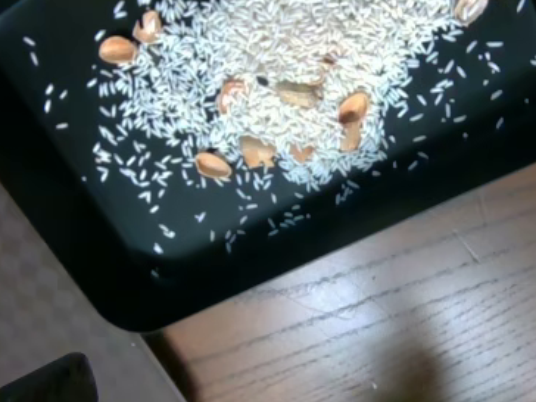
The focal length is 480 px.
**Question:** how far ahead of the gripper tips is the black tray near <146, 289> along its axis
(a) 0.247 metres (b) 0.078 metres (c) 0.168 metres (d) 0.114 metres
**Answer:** (c)

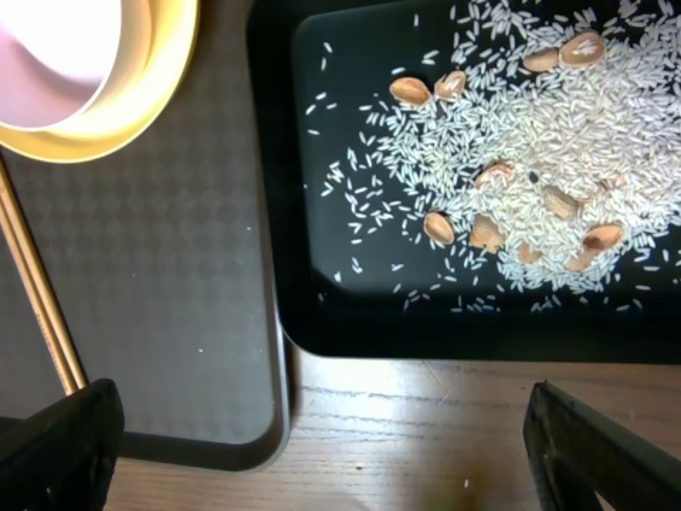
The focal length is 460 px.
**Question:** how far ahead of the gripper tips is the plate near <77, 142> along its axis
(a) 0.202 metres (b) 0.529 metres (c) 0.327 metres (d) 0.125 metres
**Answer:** (a)

